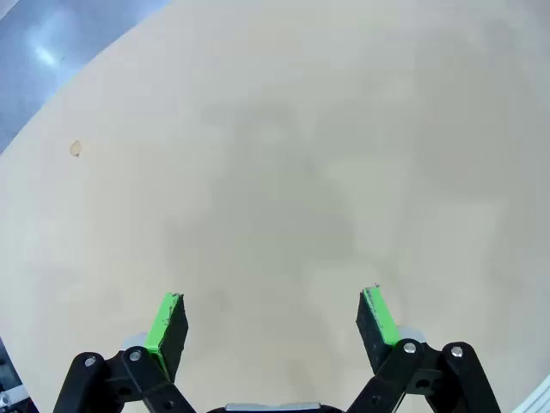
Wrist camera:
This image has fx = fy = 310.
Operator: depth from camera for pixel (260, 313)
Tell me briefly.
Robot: The distance between the lens and pixel (260, 313) is 10 in.
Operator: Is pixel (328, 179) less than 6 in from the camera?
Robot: Nope.
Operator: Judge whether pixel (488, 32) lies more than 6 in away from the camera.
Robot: Yep.
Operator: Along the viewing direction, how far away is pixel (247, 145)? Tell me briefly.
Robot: The scene depth at pixel (247, 145) is 11 in.
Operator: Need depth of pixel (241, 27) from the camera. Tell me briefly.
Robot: The z-distance from the camera to pixel (241, 27) is 11 in.
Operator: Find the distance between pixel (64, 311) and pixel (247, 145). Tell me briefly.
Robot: The estimated distance from pixel (247, 145) to pixel (64, 311) is 10 in.
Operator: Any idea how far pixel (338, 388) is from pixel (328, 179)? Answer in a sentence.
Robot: Taking depth into account, pixel (338, 388) and pixel (328, 179) are 7 in apart.
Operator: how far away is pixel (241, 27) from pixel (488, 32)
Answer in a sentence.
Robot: Pixel (241, 27) lies at a distance from pixel (488, 32) of about 11 in.
